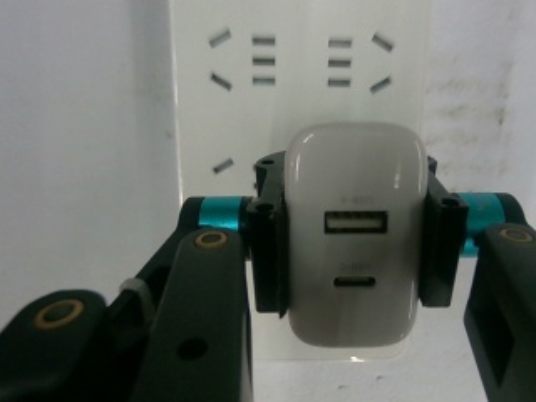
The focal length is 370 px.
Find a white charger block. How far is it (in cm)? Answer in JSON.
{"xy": [355, 163], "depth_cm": 8.7}
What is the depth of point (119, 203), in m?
0.158
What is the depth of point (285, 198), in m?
0.090
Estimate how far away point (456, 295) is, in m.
0.172
